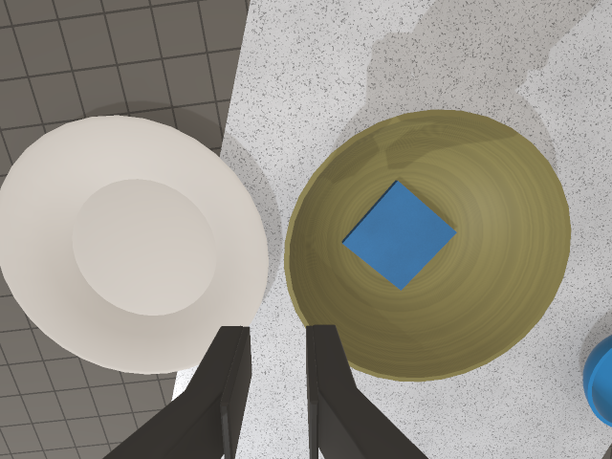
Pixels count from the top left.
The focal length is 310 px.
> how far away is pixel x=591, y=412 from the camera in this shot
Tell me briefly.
The camera's distance to pixel x=591, y=412 comes out to 26.8 centimeters.
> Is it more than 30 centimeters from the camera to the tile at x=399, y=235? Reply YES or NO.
NO
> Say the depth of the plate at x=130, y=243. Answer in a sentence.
The distance from the camera to the plate at x=130, y=243 is 22.5 centimeters.
